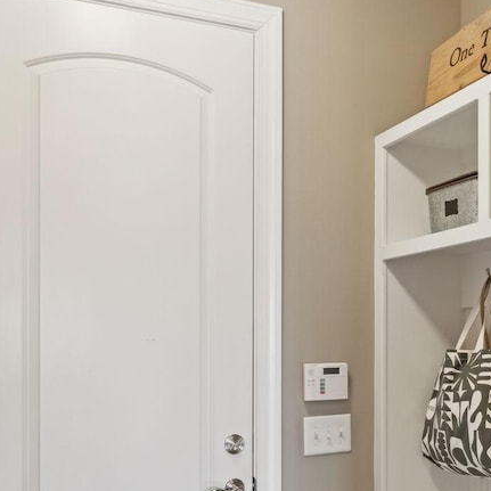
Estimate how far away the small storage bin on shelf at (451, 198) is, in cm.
213.7
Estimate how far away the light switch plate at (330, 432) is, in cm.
228.9
